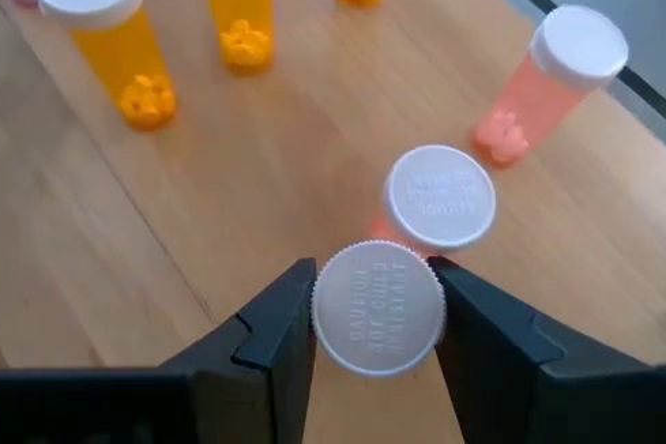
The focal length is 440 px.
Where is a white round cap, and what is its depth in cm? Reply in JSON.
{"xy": [578, 49], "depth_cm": 12.6}
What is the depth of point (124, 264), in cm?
29.4
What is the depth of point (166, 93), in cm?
16.5
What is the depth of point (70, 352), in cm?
27.1
